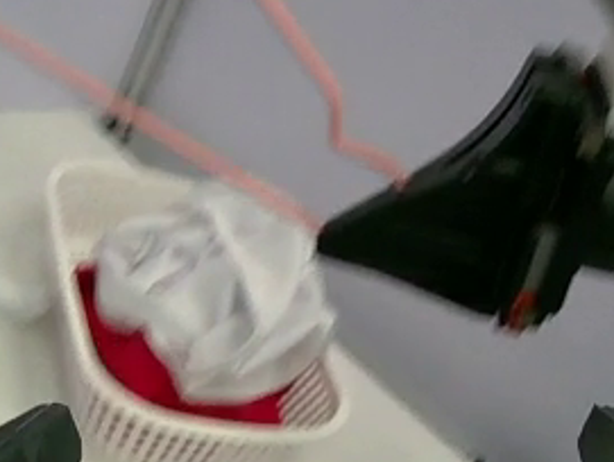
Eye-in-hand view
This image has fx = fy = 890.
1. Say the depth of the spot at (44, 62). Say it as you would aloud.
One hundred seven centimetres
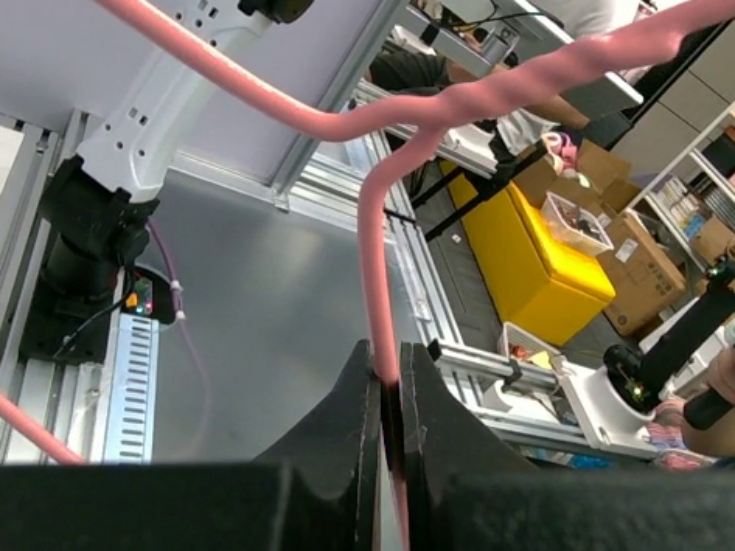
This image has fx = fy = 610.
2. Say the depth of the spot at (451, 146). Say it as you would aloud.
One hundred forty-four centimetres
